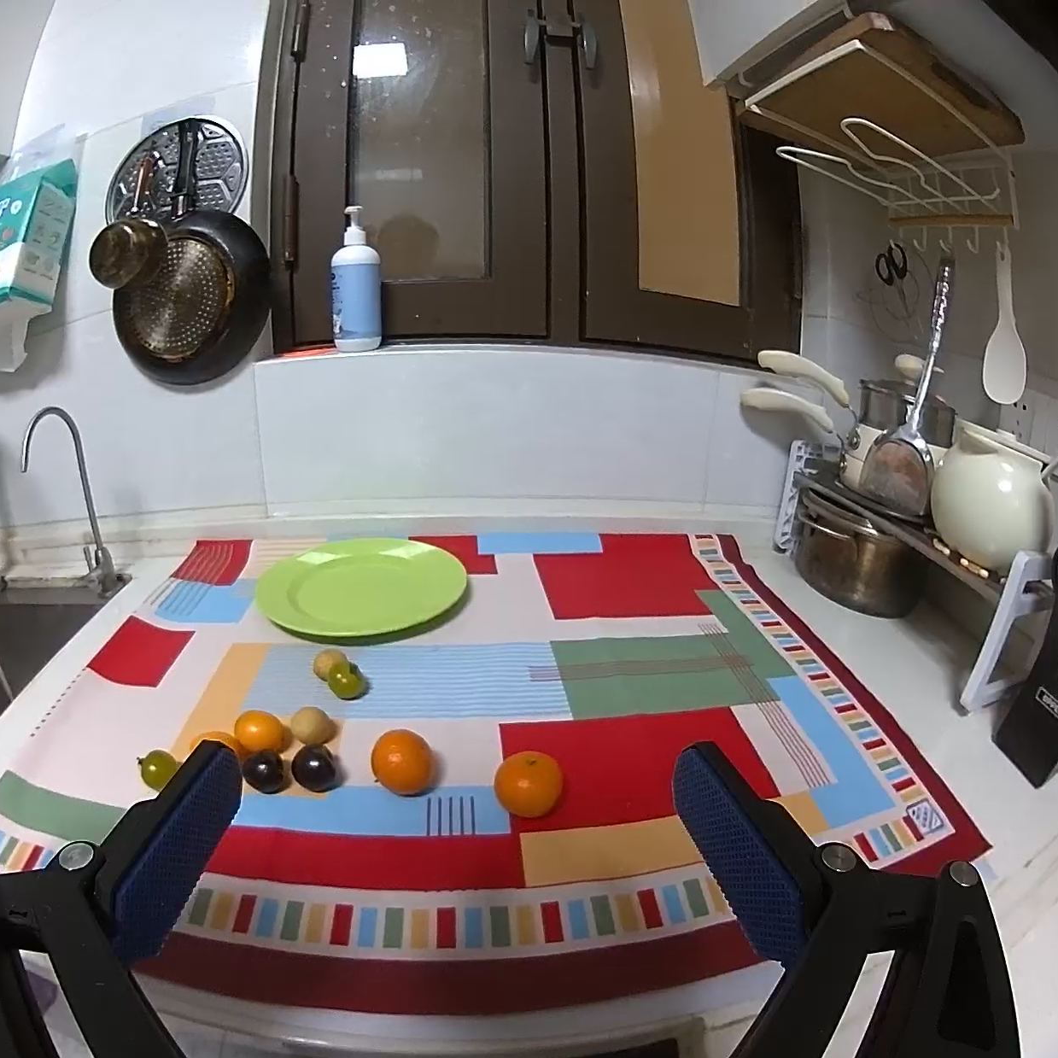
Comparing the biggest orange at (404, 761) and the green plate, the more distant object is the green plate.
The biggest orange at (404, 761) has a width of 3.8 cm.
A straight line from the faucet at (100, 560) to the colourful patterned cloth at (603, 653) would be 61.0 cm long.
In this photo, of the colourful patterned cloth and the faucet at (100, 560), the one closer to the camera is the colourful patterned cloth.
